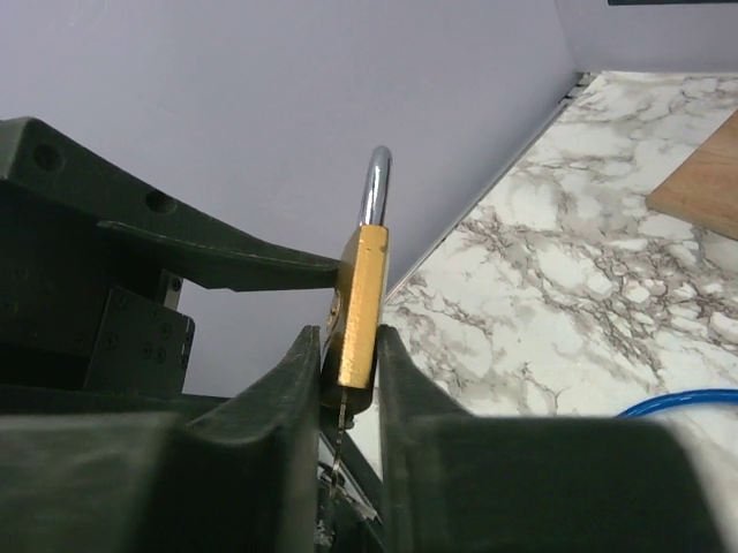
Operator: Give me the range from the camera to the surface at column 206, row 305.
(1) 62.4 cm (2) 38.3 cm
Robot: 1
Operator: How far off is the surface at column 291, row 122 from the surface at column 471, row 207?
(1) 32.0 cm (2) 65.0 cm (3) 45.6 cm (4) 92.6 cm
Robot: 1
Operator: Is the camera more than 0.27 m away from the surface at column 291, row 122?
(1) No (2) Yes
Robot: 2
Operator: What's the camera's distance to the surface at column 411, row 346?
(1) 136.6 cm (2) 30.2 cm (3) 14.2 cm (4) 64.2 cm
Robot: 4
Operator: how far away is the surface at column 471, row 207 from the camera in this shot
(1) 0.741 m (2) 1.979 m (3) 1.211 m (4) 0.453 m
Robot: 1
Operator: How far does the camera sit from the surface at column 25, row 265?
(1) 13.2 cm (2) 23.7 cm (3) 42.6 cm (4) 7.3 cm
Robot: 1
